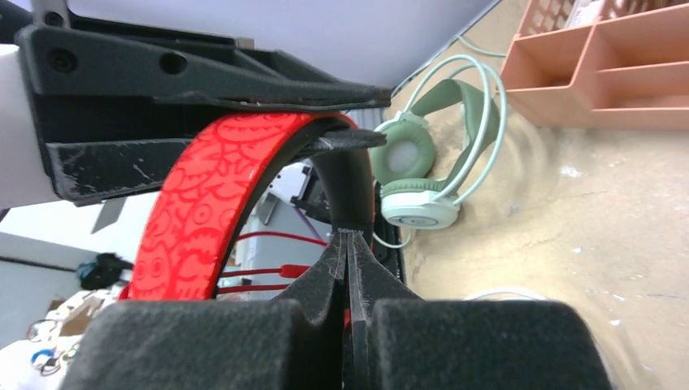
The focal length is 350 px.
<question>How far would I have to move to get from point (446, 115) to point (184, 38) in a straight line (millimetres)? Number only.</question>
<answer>462</answer>
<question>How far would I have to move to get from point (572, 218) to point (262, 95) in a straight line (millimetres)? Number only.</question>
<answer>353</answer>
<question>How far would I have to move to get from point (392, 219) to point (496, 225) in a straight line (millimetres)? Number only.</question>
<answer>129</answer>
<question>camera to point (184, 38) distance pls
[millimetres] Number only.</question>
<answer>162</answer>
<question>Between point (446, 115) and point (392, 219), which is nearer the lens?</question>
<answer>point (392, 219)</answer>
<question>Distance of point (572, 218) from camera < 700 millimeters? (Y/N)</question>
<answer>Y</answer>
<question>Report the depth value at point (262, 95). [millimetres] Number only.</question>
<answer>131</answer>
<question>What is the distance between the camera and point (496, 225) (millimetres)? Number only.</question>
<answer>427</answer>
